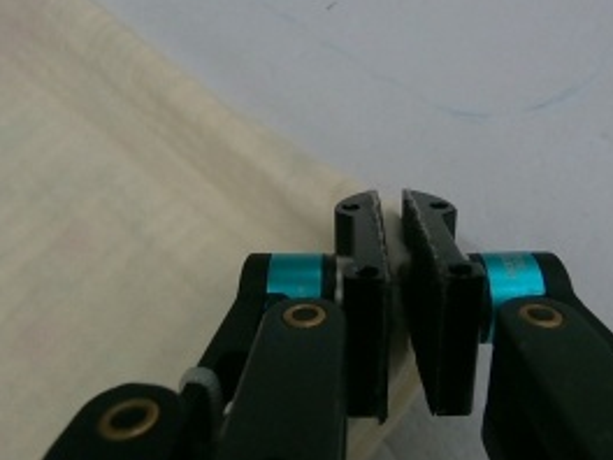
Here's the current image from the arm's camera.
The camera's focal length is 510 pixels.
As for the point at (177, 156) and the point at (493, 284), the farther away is the point at (177, 156).
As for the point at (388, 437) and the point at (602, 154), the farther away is the point at (602, 154).
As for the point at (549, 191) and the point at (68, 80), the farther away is the point at (68, 80).
